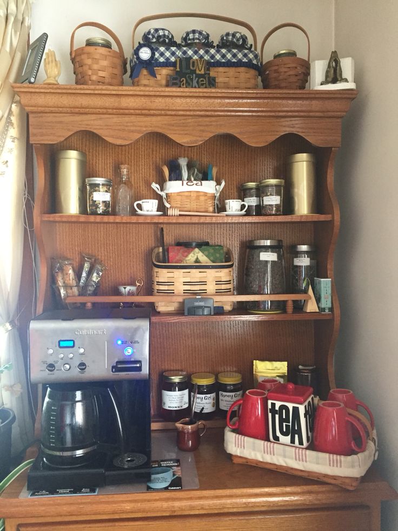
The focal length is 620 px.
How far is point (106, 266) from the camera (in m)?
1.75
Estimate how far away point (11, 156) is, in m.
1.63
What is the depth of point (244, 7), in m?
1.79
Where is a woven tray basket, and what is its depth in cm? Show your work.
Pixel: (304, 458)
Edges: (225, 449), (370, 464)
Apparent span = sqrt((370 - 225)**2 + (464 - 449)**2) = 146 px
Actual span ~ 33.7 cm
Distance from the camera = focal length * actual span / apparent span = 620 * 33.7 / 146 = 143.1 cm
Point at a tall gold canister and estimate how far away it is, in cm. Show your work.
Pixel: (70, 182)
Edges: (70, 149), (70, 213)
Apparent span = 213 - 149 = 64 px
Actual span ~ 17.0 cm
Distance from the camera = focal length * actual span / apparent span = 620 * 17.0 / 64 = 164.7 cm
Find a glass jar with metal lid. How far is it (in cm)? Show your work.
Pixel: (265, 274)
Edges: (264, 240), (265, 312)
Apparent span = sqrt((265 - 264)**2 + (312 - 240)**2) = 72 px
Actual span ~ 19.8 cm
Distance from the camera = focal length * actual span / apparent span = 620 * 19.8 / 72 = 170.5 cm
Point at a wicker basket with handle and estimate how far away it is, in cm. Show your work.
Pixel: (217, 72)
Edges: (133, 48), (256, 70)
Apparent span = sqrt((256 - 133)**2 + (70 - 48)**2) = 125 px
Actual span ~ 32.6 cm
Distance from the camera = focal length * actual span / apparent span = 620 * 32.6 / 125 = 161.7 cm
